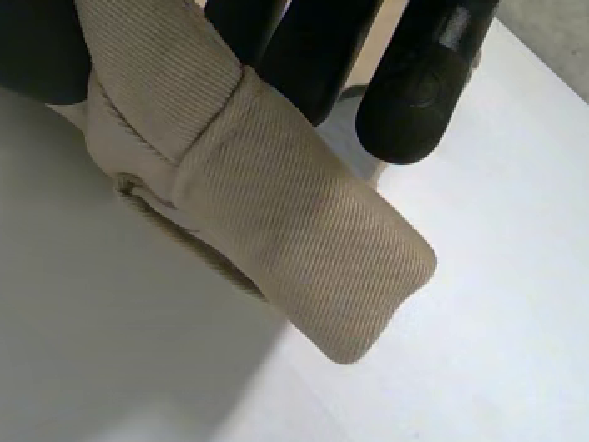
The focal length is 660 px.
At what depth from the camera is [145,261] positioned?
191 millimetres

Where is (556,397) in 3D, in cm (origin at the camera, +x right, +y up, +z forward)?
(10.1, -6.8, 28.2)

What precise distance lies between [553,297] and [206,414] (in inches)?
8.48

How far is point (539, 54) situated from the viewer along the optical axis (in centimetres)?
65.3

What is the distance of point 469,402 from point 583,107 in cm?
46.9

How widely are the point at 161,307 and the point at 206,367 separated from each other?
2.0 cm

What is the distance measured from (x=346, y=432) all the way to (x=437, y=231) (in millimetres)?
130

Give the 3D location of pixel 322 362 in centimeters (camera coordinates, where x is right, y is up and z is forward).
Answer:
(0.8, -4.3, 21.1)

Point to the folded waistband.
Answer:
(239, 169)

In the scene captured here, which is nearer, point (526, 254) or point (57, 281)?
point (57, 281)

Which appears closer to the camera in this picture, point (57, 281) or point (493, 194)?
point (57, 281)

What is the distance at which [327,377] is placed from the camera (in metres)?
0.209

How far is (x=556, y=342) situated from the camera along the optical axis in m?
0.309

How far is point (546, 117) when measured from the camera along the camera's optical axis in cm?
54.5

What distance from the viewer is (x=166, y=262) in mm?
196

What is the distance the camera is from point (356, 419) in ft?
0.678

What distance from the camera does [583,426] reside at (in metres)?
0.282

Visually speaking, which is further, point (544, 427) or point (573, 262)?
point (573, 262)
